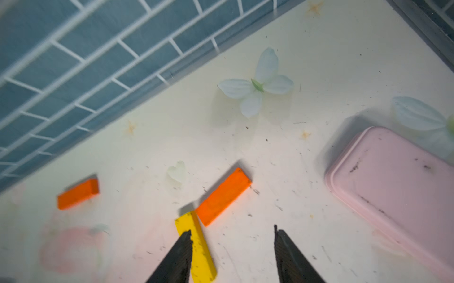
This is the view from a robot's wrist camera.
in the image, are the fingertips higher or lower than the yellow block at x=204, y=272 higher
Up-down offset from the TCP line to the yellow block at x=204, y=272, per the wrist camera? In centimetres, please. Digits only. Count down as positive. +15.1
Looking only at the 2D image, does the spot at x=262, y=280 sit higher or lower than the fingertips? lower
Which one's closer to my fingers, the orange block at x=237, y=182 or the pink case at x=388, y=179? orange block
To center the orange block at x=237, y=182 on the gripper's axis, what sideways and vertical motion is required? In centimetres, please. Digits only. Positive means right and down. (+1.1, +5.6)
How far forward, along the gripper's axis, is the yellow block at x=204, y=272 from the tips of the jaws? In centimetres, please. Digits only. 5.9
